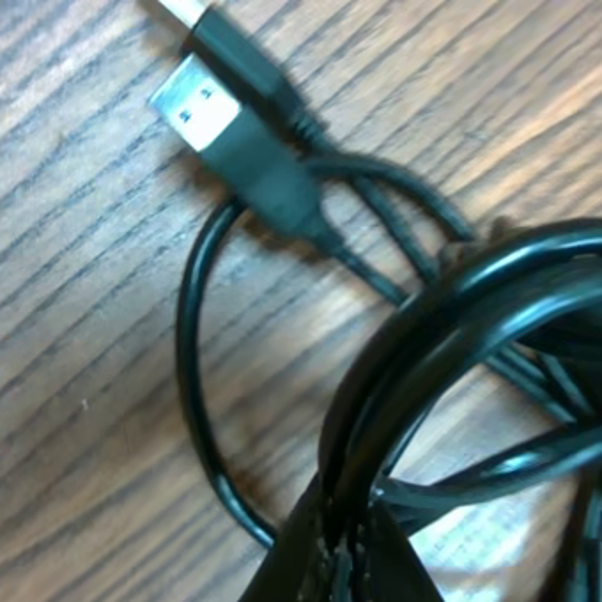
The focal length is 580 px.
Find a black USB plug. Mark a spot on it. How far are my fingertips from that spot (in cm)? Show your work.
Where the fingertips would meet: at (347, 523), depth ≈ 9.5 cm
Black USB plug: at (238, 149), depth ≈ 10.8 cm
Ahead = object depth - fingertip depth = 10.8 - 9.5 = 1.3 cm
Right of the fingertips ≈ -2.1 cm
Down from the fingertips ≈ -6.6 cm
Distance = √(ahead² + right² + down²) = √(1.3² + (-2.1)² + (-6.6)²) = 7.0 cm
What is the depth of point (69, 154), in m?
0.132
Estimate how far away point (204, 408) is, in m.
0.137
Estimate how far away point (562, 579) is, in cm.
15.8
